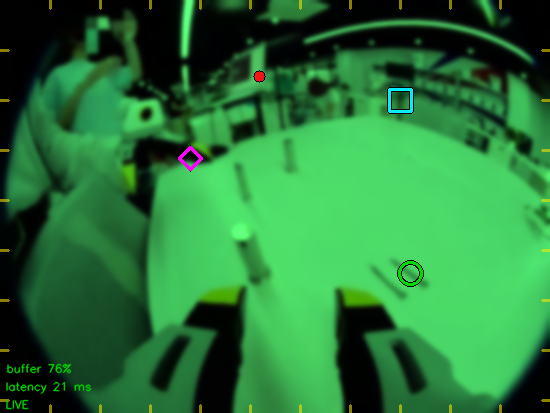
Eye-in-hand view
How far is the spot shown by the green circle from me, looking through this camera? 6 inches.
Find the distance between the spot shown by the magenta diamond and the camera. 10 inches.
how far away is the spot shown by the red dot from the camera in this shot 24 inches.
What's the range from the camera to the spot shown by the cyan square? 106 inches.
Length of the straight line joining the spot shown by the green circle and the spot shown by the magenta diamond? 13 inches.
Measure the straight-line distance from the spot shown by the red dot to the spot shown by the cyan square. 145 inches.
